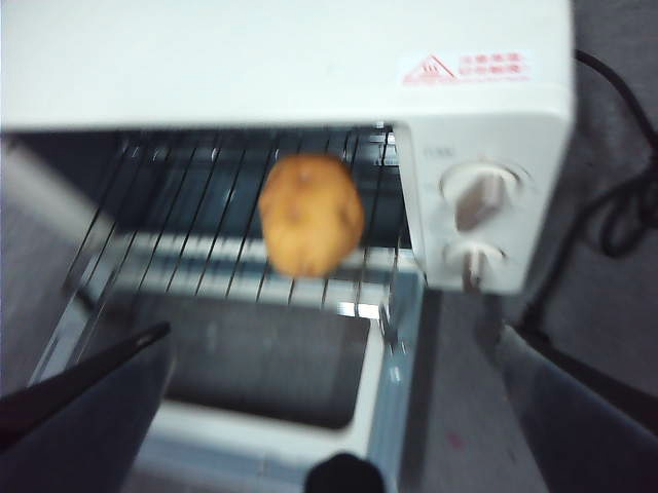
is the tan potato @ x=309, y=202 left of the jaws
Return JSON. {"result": true}
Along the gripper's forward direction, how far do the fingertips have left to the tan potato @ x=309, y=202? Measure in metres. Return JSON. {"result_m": 0.141}
